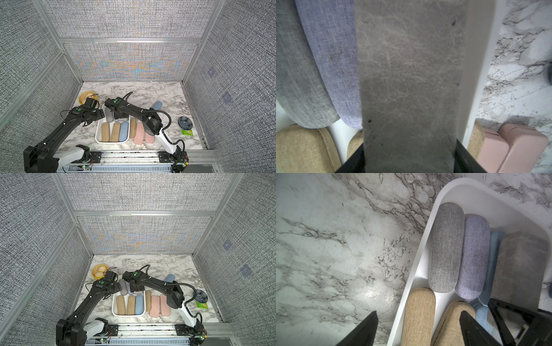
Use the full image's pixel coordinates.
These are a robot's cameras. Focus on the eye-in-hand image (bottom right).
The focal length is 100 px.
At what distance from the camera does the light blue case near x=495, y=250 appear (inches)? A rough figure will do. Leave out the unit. 8
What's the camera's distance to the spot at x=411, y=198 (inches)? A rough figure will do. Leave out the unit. 7
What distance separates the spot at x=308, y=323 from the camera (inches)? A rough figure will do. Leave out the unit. 7
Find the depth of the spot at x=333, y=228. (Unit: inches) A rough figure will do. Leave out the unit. 7
